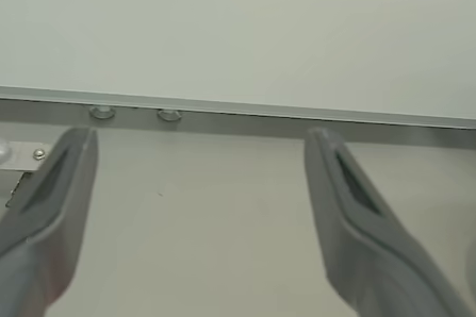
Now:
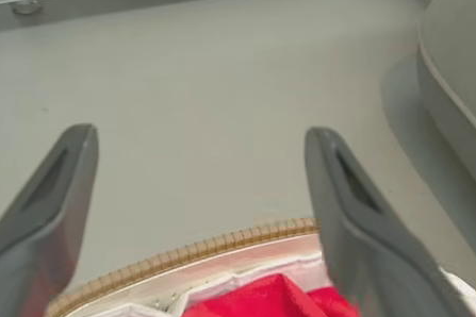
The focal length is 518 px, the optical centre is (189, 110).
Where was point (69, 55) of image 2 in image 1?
[195, 162]
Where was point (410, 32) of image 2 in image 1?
out of view
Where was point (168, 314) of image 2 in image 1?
out of view
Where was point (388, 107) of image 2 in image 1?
[471, 272]
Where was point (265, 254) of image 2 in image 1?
out of view
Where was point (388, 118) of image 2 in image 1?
[470, 282]
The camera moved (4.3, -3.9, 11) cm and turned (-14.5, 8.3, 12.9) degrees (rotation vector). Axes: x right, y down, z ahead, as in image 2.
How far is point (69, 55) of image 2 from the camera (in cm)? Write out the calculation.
Match in image 1: (195, 162)
Lens distortion: small
With the camera's turn undone = (195, 162) rotated by (14.5, -8.3, -12.9) degrees = (116, 37)
Shift in x = 116 - 69 = 47 px
Pixels from centre = 116 - 189 = -73 px
Depth = (focal length · move right - pixels from centre · move ahead) / shift = (518 · 4.3 - (-73) · 11) / 47 = (2227.4 - (-803)) / 47 = 3030.4 / 47 = 64.5 cm
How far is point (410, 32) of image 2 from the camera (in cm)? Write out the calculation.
Match in image 1: out of view, so can't triangulate
Depth by eye ≈ 72.9 cm
